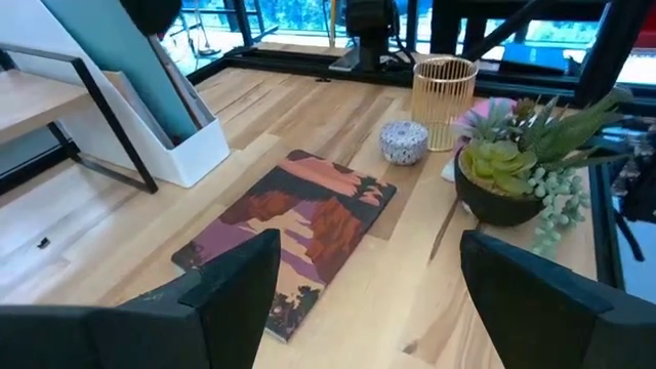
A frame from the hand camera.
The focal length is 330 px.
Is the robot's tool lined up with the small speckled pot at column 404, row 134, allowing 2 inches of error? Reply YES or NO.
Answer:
NO
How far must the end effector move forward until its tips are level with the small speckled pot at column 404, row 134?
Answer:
That'd be 34.9 centimetres.
